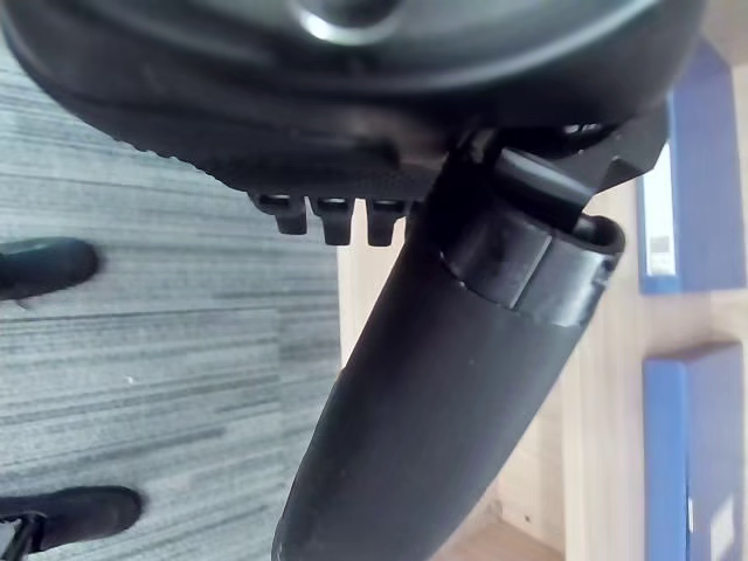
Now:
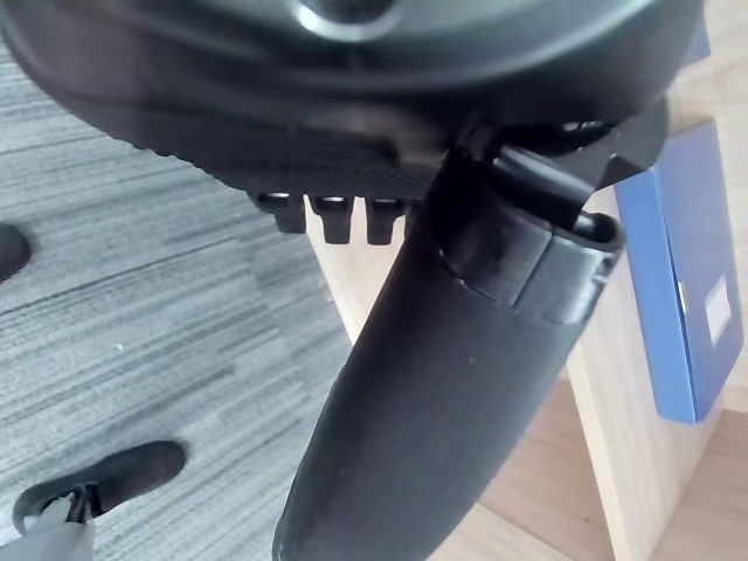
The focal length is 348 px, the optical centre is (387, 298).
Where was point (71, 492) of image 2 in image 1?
[19, 519]
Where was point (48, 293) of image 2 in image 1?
[91, 312]
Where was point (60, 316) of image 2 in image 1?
[91, 336]
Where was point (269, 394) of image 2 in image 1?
[246, 470]
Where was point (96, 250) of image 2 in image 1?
[152, 286]
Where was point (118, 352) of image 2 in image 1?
[126, 385]
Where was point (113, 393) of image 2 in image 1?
[103, 424]
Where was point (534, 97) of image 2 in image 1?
on the gripper
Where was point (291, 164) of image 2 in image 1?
on the gripper
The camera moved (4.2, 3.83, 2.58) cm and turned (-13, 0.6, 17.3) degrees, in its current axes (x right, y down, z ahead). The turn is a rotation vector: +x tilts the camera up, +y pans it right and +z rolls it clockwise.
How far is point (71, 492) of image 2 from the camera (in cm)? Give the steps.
Same point in image 1: (19, 519)
Lens distortion: too large to triangulate
Depth ≈ 44.3 cm
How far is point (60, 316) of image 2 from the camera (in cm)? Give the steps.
Same point in image 1: (91, 336)
Lens distortion: small
Corrected for the turn = (91, 336) rotated by (13, -0.6, -17.3) degrees = (106, 344)
Parallax in x = 106 − 60 = 46 px
Pixels from centre = 106 − 387 = -281 px
Depth = (focal length × move right − pixels from centre × move ahead) ÷ parallax = (348 × 4.2 − (-281) × 2.58) ÷ 46 = (1461.6 − (-724.98)) ÷ 46 = 2186.58 ÷ 46 = 47.5 cm
